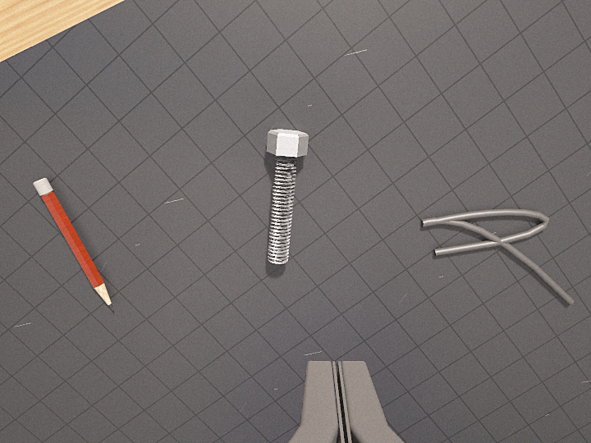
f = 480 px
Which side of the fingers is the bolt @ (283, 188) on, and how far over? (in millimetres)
21 mm left
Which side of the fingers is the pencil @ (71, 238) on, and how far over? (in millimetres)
182 mm left
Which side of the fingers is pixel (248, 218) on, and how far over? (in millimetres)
49 mm left
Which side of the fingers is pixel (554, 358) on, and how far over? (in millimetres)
207 mm right
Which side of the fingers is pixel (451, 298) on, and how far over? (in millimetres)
114 mm right
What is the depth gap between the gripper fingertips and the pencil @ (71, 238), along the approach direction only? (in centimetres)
about 23.0 cm
